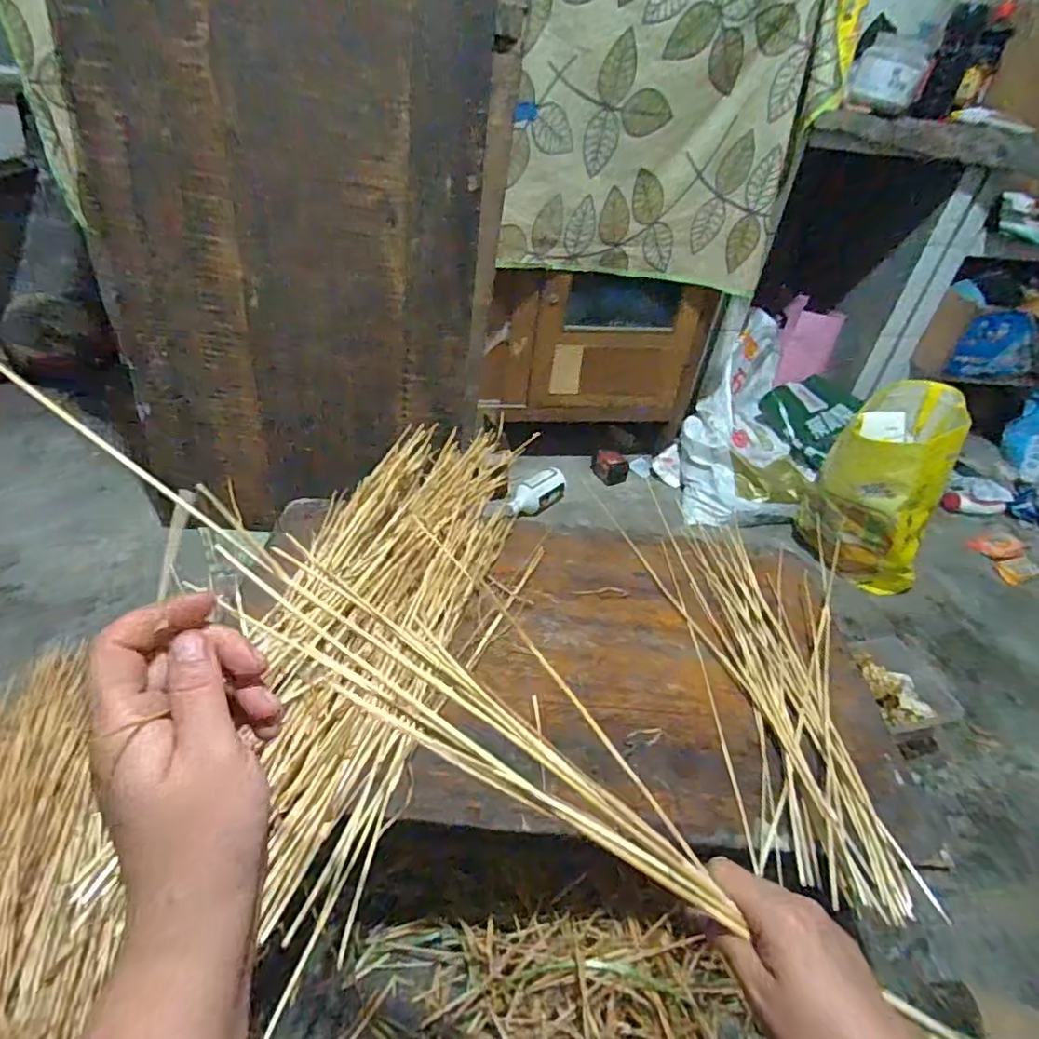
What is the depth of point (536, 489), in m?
1.331
